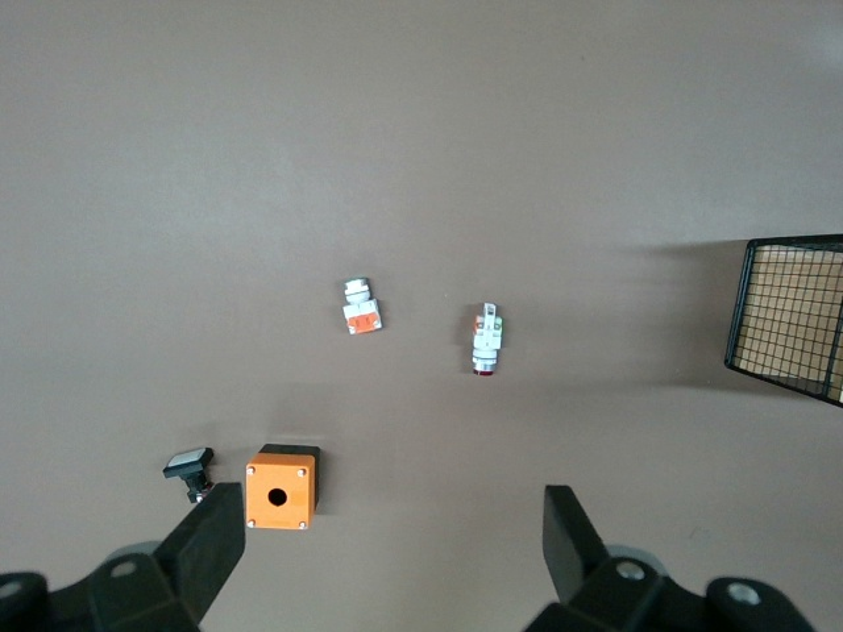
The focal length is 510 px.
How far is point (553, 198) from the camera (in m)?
0.600
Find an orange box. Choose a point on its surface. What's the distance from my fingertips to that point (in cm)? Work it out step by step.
Where the fingertips would meet: at (393, 514), depth ~ 16.4 cm
Orange box: at (282, 474), depth ~ 58.0 cm
Ahead = object depth - fingertip depth = 58.0 - 16.4 = 41.6 cm
Right of the fingertips ~ -15.3 cm
Down from the fingertips ~ 11.2 cm
Distance = sqrt(ahead**2 + right**2 + down**2) = sqrt(41.6**2 + (-15.3)**2 + 11.2**2) = 45.7 cm
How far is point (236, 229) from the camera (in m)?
0.602
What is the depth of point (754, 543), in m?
0.657
